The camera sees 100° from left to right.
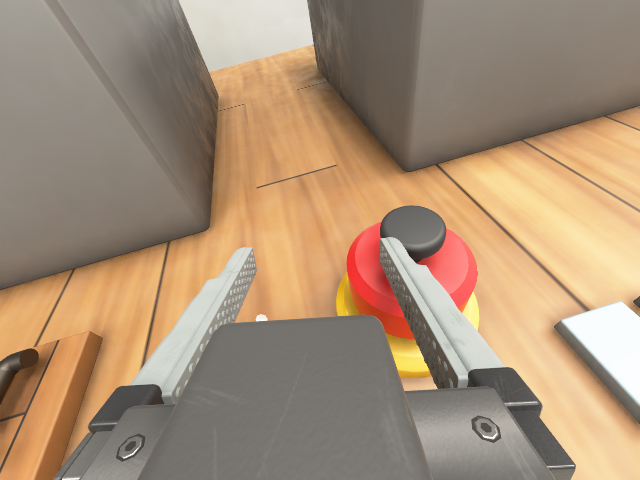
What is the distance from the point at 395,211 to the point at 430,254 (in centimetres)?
3.6

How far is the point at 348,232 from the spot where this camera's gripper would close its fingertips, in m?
0.161

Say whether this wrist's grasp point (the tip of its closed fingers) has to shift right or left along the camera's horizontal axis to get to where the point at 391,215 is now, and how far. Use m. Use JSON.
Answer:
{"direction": "right", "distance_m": 0.049}

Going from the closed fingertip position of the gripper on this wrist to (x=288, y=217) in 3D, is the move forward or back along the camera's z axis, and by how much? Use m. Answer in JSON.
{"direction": "forward", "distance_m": 0.191}

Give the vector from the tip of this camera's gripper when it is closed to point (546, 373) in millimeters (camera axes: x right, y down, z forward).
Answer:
(169, 89, 30)

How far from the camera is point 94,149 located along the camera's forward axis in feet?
0.865

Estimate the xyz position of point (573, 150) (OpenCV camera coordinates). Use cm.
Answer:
(33.5, -11.8, 35.4)

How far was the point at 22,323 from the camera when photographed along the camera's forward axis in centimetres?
31.4

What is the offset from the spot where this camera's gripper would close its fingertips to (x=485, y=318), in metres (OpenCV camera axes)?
(0.144, 0.058, 0.063)

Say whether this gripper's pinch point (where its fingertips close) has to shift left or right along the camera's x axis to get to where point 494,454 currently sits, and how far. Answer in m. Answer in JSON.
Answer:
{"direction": "right", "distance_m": 0.032}

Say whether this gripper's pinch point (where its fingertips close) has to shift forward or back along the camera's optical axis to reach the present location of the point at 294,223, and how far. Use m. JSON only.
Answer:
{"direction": "forward", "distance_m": 0.182}

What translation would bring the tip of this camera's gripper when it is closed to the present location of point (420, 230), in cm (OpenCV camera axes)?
(6.3, -1.5, -0.5)

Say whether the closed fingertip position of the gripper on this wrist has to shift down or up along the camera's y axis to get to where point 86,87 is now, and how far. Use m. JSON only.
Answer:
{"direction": "up", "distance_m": 0.139}

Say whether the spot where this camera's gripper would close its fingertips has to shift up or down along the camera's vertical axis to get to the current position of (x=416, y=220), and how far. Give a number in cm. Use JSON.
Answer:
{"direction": "up", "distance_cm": 2.2}

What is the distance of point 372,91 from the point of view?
0.405 metres

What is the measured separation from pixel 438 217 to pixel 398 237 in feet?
0.098

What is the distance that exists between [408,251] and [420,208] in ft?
0.115

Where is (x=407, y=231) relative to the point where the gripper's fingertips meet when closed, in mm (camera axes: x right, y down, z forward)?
(55, -14, -4)

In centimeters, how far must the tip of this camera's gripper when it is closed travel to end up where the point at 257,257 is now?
17.0

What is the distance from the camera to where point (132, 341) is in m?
0.273
